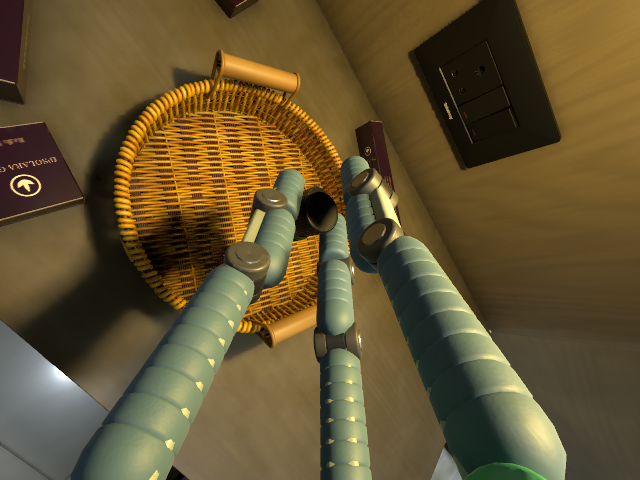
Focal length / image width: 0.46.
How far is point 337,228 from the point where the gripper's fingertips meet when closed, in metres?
0.016

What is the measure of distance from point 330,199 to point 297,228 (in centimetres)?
2.4

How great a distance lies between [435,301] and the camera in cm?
6.5

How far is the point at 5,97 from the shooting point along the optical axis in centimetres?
18.9

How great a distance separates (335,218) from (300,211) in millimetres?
20

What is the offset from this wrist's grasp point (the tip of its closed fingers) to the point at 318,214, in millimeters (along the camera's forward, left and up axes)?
(-8, 4, -7)

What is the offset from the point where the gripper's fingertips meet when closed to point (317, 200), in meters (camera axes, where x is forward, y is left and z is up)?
(-0.007, 0.004, 0.000)

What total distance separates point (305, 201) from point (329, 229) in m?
0.020

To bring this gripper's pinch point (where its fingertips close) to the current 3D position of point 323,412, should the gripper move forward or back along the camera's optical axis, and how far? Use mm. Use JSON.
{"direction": "back", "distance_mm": 61}

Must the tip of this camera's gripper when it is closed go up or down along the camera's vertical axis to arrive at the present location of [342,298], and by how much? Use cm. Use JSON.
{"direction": "down", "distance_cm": 4.5}

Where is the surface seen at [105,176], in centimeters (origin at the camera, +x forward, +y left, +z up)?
(22.0, 15.5, 4.6)

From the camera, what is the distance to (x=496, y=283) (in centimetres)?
45.7

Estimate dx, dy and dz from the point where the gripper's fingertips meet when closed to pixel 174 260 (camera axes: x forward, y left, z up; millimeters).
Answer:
(71, 116, -36)

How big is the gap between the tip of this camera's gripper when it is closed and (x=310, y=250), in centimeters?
15.1

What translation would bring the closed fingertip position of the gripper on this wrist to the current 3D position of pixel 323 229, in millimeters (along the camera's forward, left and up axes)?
(-7, 1, -15)

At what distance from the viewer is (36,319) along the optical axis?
19.1 cm

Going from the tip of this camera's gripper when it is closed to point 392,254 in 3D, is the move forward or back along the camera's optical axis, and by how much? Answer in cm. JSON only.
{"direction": "back", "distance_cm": 8.1}

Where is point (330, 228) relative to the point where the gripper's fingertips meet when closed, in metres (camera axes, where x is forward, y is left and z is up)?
(-0.004, -0.002, -0.014)

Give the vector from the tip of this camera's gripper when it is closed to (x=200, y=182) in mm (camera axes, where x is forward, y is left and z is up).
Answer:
(89, 103, 27)

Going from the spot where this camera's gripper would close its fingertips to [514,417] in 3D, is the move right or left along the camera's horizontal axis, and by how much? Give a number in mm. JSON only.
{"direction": "right", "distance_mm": 24}
